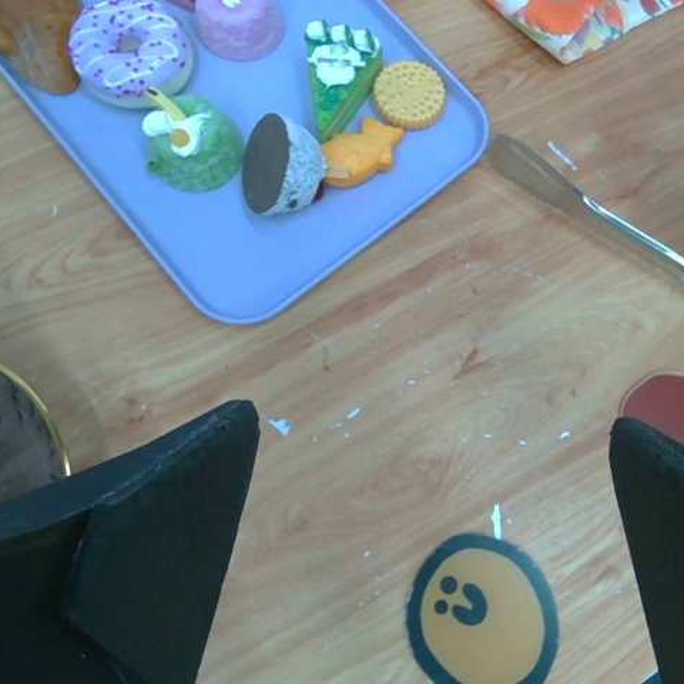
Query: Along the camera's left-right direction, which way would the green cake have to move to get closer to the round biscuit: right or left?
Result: right
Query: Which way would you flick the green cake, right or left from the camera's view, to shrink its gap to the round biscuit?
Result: right
